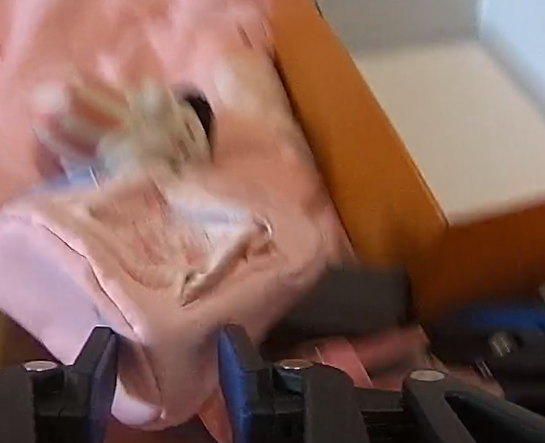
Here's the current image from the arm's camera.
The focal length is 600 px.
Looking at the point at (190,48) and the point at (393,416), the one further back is the point at (190,48).
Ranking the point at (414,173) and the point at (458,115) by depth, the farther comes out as the point at (458,115).
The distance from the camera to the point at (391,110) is 486 mm.
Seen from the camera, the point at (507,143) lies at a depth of 463 mm.
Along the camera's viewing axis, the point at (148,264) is 163 mm out.
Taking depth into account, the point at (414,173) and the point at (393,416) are 191 mm apart.
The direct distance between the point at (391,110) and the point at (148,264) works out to 364 mm.
